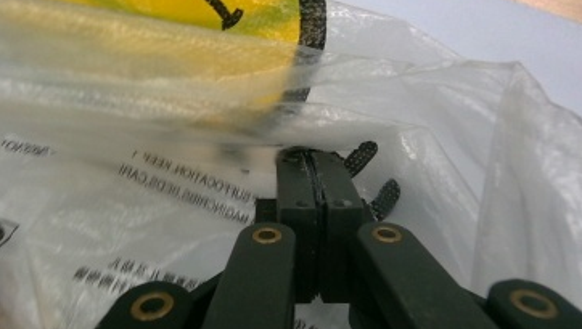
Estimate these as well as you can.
From the viewpoint of this photo, the bag near column 510, row 156 is 113 millimetres away.
Point column 171, row 119 is at a depth of 109 millimetres.
Measured from the camera, point column 185, row 73 is 119 millimetres away.
The z-distance from the camera to point column 446, row 39 is 129 millimetres.
